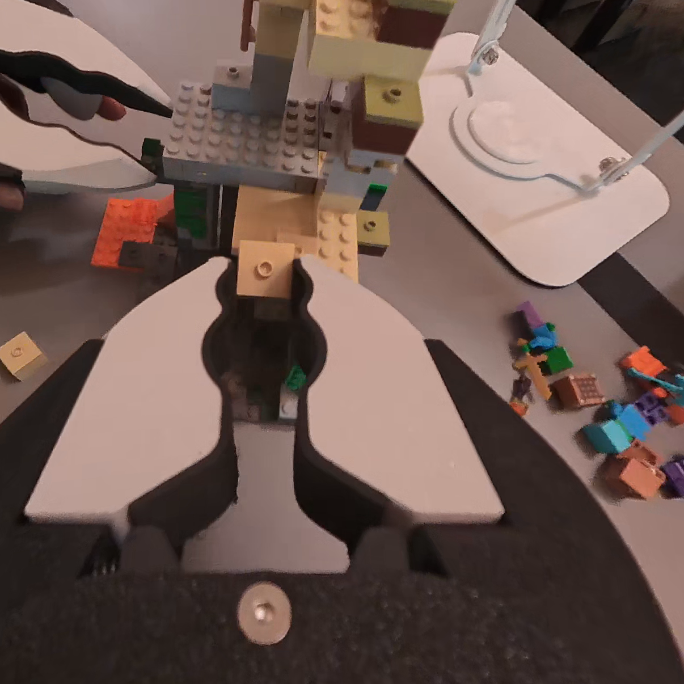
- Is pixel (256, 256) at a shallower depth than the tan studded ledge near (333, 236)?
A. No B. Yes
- B.
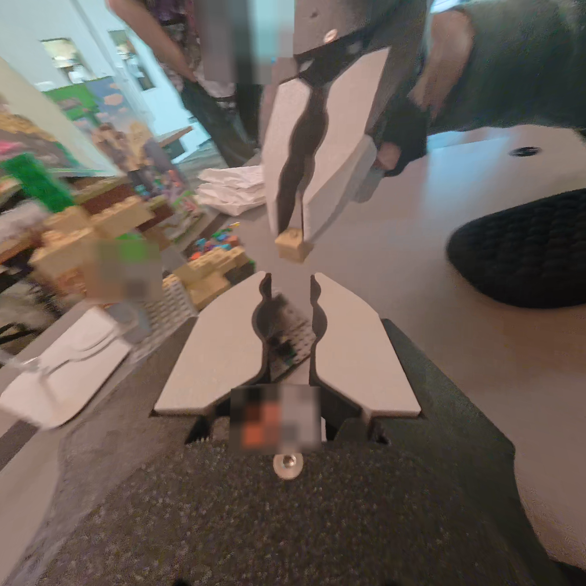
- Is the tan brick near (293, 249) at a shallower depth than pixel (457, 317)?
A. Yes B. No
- A.
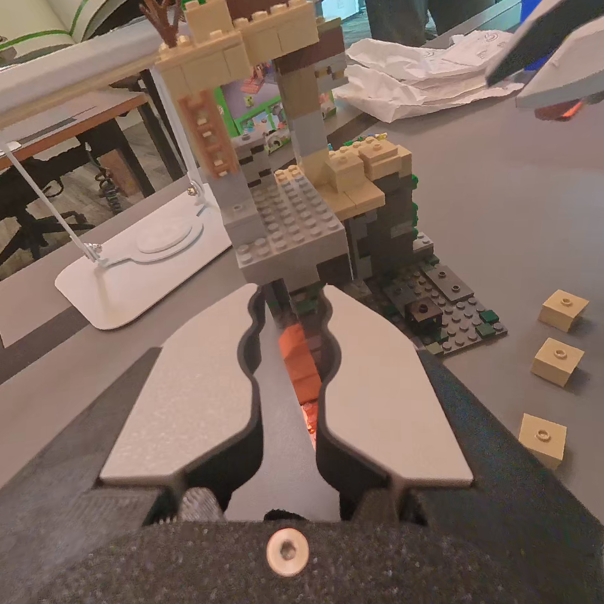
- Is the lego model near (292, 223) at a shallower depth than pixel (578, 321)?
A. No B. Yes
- B.
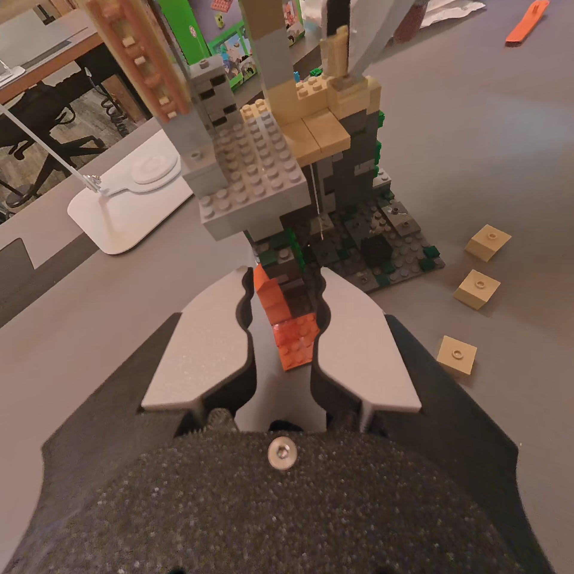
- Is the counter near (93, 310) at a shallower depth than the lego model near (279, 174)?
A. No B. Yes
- A.
